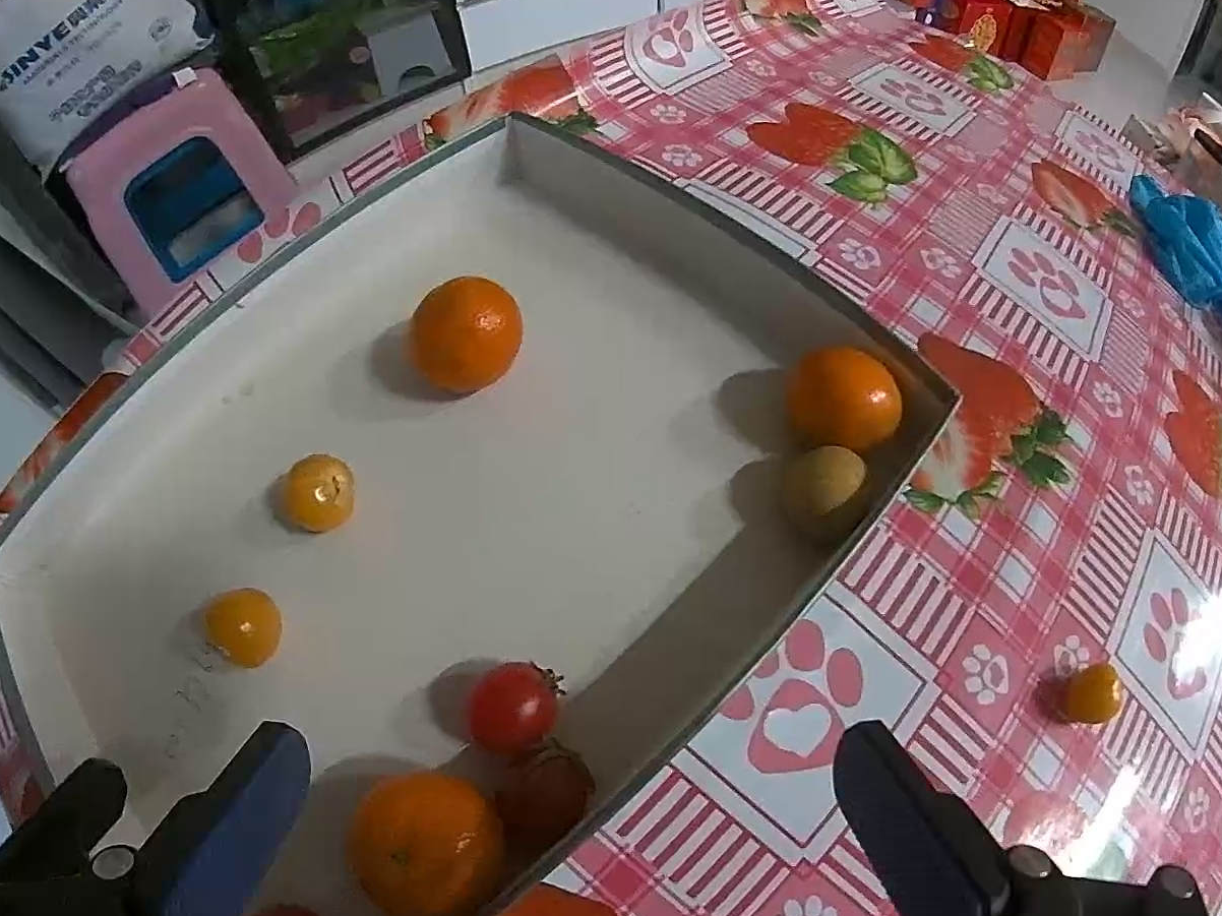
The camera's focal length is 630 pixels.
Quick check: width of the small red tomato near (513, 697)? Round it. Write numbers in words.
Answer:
two centimetres
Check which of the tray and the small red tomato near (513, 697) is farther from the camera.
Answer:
the tray
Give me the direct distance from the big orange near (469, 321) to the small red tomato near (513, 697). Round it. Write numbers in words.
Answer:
eleven centimetres
